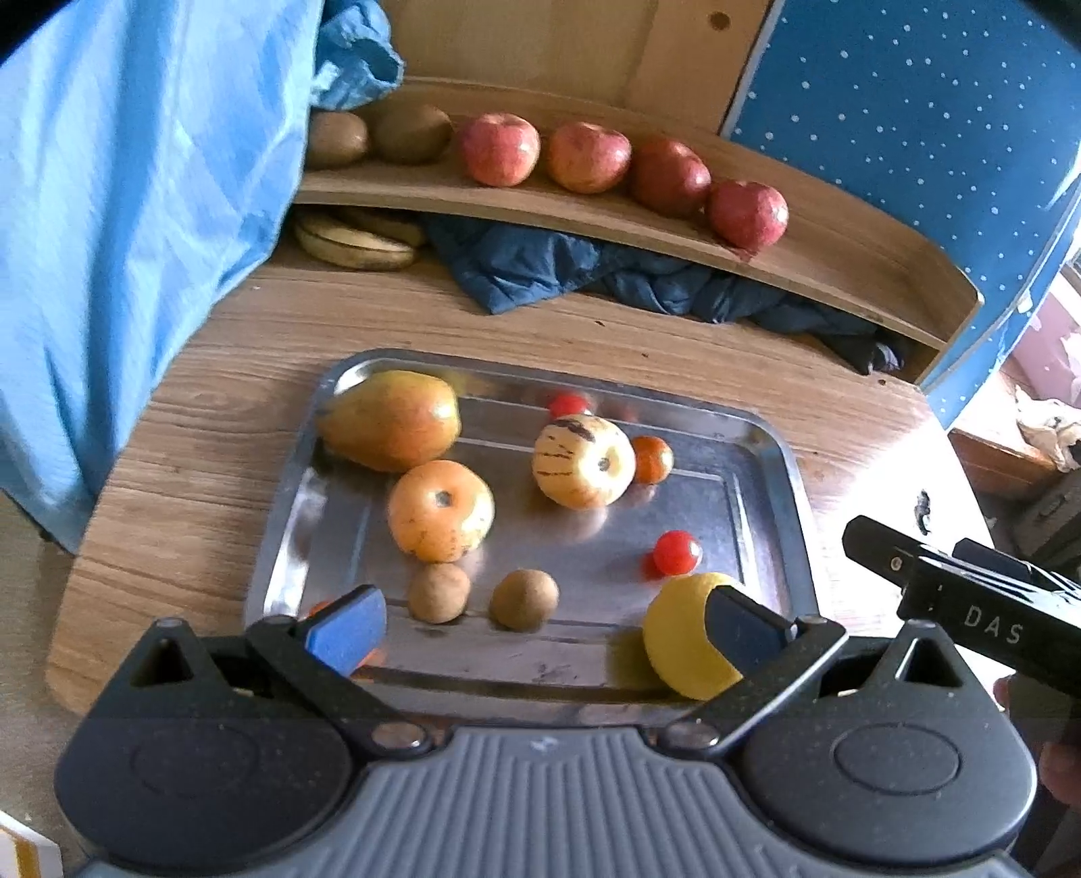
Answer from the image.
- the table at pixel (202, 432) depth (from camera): 9.7 in.
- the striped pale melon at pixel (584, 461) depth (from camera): 9.5 in.
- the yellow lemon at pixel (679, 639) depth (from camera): 7.9 in.
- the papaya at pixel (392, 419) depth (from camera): 8.9 in.
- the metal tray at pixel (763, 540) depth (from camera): 11.2 in.
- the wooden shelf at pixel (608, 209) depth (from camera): 13.9 in.
